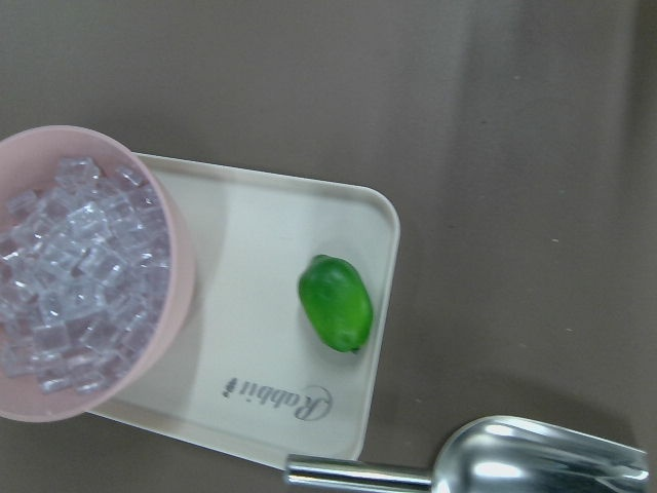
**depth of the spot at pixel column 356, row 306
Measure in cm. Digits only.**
33.2

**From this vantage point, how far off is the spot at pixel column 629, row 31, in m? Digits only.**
0.362

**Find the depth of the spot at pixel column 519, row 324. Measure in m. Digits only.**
0.347

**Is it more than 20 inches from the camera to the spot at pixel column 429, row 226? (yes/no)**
no

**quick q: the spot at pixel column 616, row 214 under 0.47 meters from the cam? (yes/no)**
yes

